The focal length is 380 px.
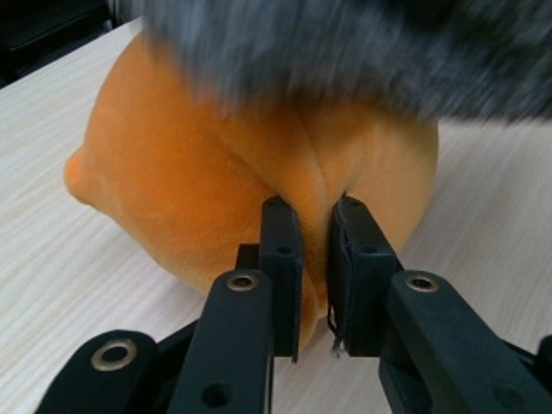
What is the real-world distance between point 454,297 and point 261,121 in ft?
0.230

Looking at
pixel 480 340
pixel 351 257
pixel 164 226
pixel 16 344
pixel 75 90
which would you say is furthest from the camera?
pixel 75 90

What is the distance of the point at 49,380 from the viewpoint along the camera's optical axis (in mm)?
164

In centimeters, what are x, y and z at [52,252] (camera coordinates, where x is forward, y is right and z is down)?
(21.3, -12.7, 2.6)

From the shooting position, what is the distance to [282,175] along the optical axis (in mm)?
95

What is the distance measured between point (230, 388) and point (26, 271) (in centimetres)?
20.5

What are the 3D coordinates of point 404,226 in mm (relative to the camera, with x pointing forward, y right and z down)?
(141, 49, 7)

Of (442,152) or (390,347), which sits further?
(442,152)

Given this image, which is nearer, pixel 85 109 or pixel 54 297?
pixel 54 297

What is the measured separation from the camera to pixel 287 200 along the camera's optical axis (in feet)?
0.322

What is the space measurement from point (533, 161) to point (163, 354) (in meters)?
0.224

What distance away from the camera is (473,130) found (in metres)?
0.231

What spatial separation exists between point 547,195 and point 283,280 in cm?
18.0

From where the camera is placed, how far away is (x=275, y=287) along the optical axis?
7.8 cm

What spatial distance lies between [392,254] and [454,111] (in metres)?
0.053

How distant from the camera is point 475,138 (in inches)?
8.89

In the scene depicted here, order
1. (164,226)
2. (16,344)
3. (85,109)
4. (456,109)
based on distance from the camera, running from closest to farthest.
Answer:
(456,109), (164,226), (16,344), (85,109)

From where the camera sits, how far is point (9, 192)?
254mm

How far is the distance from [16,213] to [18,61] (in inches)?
44.42

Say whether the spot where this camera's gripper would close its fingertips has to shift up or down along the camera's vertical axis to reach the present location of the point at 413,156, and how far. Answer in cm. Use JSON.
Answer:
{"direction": "up", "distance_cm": 2.6}

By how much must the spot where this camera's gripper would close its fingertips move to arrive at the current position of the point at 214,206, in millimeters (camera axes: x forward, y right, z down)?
(8, -30, -8)

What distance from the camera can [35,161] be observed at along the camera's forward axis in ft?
0.900

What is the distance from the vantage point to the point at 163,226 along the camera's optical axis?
0.430ft

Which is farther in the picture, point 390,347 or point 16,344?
point 16,344

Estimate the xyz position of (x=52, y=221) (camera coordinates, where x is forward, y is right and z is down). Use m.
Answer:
(0.229, -0.136, 0.009)

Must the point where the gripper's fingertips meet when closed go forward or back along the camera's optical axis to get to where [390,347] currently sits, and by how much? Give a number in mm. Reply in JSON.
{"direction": "back", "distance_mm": 39}

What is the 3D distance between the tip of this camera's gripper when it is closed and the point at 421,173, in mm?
54
